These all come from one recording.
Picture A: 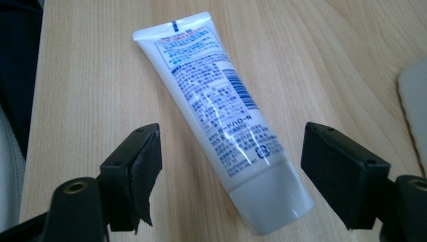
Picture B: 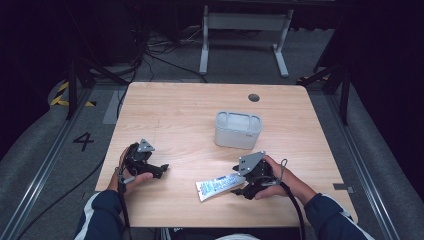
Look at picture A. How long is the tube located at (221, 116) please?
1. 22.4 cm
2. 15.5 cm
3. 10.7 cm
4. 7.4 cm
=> 2
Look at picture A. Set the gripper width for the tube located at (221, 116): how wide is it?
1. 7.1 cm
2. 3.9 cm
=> 2
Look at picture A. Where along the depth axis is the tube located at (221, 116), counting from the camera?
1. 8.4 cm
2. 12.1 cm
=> 2
